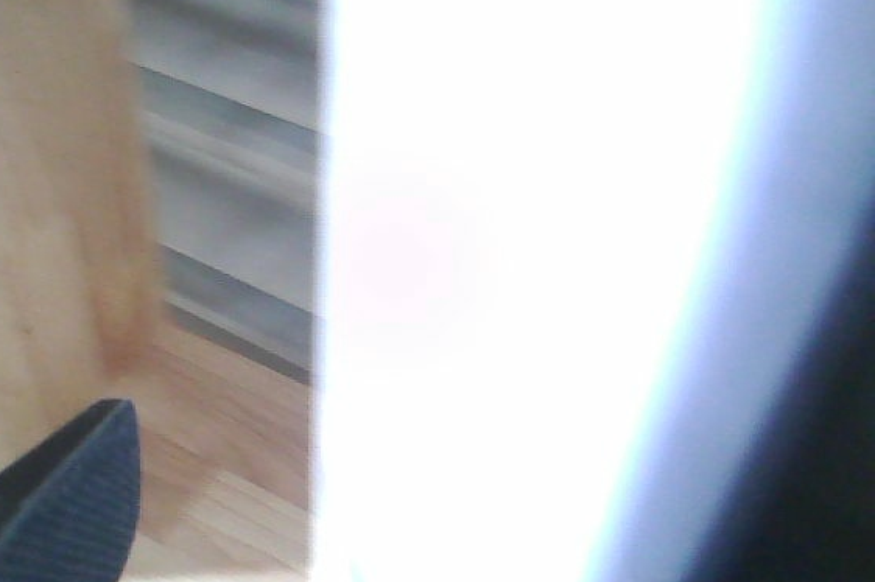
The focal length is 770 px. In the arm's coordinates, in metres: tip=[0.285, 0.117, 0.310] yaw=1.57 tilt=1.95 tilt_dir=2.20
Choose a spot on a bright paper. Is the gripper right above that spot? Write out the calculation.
Bright paper: at (502, 223)
Going straight down, the gripper lands at: (559, 544)
Offset right in the picture ≈ 0.021 m (measured parallel to the ground, though from here the point appears left of the landing spot)
Offset up in the picture ≈ -0.038 m (measured parallel to the ground, though from here the point appears above the landing spot)
Picture right, in the arm's axes = (cos(yaw), sin(yaw)) = (cos(1.57), sin(1.57)) = (0.001, 1.000)
Picture up, in the arm's axes = (-sin(yaw), cos(yaw)) = (-1.000, 0.001)
Move = offset right * picture right + offset up * picture up = 0.021 * (0.001, 1.000) + (-0.038) * (-1.000, 0.001) = (0.038, 0.021) m
Target = tip + move = (0.285, 0.117) + (0.038, 0.021) = (0.323, 0.138) m
Distance to move = sqrt(0.038^2 + 0.021^2) = 0.043 m
Lined up (within 0.02 m)? 0.043 >= 0.02, so no
